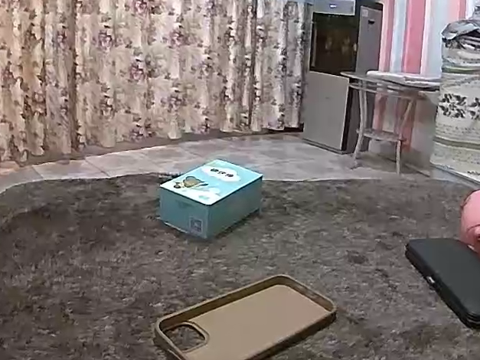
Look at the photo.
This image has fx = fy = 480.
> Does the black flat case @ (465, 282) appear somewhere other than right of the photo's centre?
no
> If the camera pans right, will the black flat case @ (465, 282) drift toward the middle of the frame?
yes
